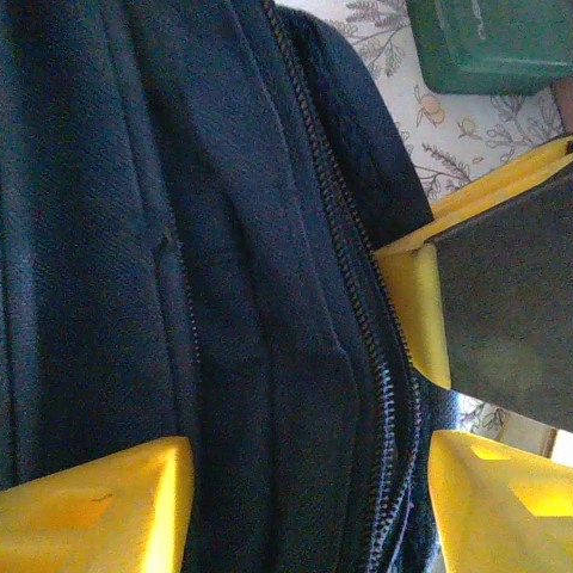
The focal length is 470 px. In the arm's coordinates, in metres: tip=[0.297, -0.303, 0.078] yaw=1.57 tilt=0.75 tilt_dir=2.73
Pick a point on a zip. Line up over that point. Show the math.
Zip: at (376, 358)
Where the gripper would land: (311, 457)
Error right in the image ≈ 0.009 m
Error up in the image ≈ 0.019 m
Image right, in the arm's axes = (cos(yaw), sin(yaw)) = (cos(1.57), sin(1.57)) = (0.001, 1.000)
Image up, in the arm's axes = (-sin(yaw), cos(yaw)) = (-1.000, 0.001)
Move = error right × image right + error up × image up = 0.009 × (0.001, 1.000) + 0.019 × (-1.000, 0.001) = (-0.019, 0.009) m
Goal = tip + move = (0.297, -0.303) + (-0.019, 0.009) = (0.278, -0.294) m
Length of the move = √((-0.019)² + 0.009²) = 0.021 m
Lined up before the move (within 0.02 m)? 0.021 ≥ 0.02, so no
